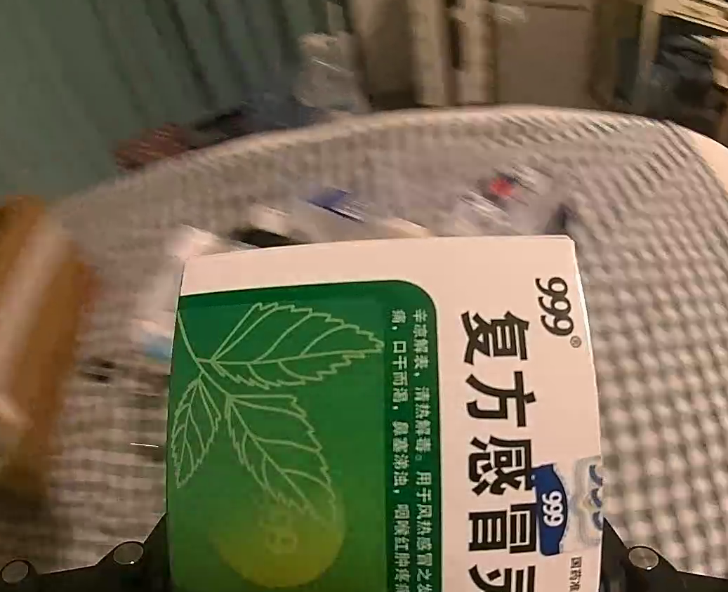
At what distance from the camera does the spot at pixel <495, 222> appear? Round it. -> It's roughly 12 inches from the lens.
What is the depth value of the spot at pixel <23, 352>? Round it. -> About 11 inches from the camera.
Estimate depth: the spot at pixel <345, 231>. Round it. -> It's roughly 13 inches from the lens.
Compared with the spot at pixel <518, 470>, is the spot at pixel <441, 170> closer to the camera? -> No.
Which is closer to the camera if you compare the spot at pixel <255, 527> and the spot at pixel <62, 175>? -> the spot at pixel <255, 527>
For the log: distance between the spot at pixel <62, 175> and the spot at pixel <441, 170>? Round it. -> Around 50 inches.
